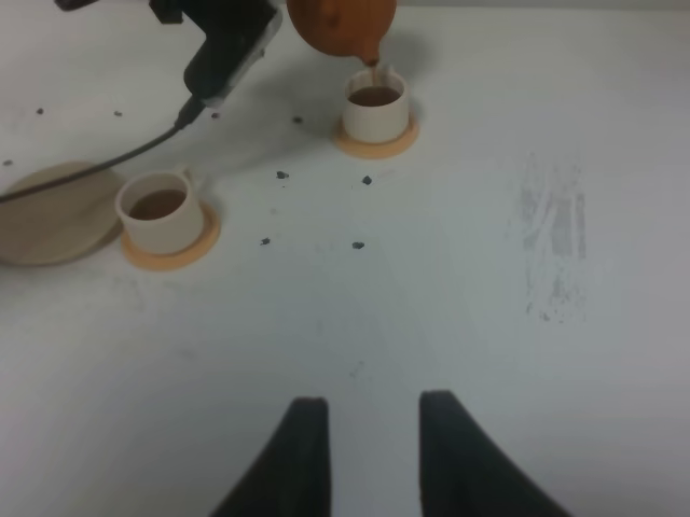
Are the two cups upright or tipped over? Both upright
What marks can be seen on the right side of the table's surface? There are dark, scuffed or worn patches on the right side of the surface.
What distance is the surface at [438, 181] from the camera at? In m, please. 0.433 m
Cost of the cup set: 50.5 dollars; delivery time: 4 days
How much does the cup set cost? The cup set costs 50.5 dollars.
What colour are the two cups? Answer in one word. White
What's the range from the camera to the worktop near [453, 291]? In m, please. 0.368 m
